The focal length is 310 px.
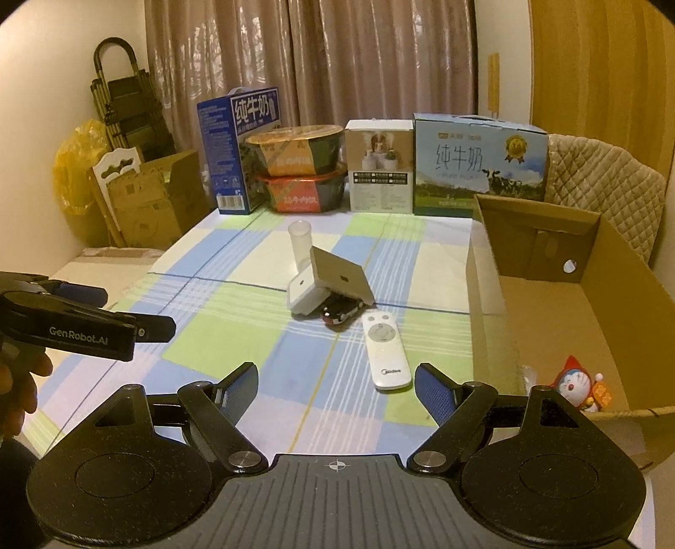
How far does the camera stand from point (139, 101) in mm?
1438

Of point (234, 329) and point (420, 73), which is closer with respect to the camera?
point (234, 329)

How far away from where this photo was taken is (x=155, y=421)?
0.253 feet

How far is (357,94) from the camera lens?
4.483 ft

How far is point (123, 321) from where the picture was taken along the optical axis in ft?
0.48

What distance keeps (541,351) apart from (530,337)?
26 mm

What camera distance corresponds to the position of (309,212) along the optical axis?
0.67 meters

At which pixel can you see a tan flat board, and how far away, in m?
(342,275), 0.430 m

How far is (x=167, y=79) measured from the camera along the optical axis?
4.766ft

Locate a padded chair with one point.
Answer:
[603, 190]

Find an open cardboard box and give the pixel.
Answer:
(485, 296)

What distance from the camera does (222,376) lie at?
34.5 centimetres

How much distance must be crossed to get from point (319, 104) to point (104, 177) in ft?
3.73

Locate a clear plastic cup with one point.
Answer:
[301, 245]

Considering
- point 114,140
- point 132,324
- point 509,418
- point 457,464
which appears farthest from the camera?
point 114,140

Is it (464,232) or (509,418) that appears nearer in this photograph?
(509,418)

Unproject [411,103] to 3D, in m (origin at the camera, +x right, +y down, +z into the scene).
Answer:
(0.352, -0.902, 1.284)

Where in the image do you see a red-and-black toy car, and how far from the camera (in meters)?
(342, 313), 0.392 meters

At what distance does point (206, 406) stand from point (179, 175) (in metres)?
1.33

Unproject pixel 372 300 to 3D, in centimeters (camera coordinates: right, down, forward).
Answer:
(4.6, 1.1, 42.1)

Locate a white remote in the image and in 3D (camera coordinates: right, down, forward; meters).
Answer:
[386,357], at (0.053, 0.071, 0.336)

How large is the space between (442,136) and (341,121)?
42.98 inches

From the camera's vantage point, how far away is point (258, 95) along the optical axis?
617mm
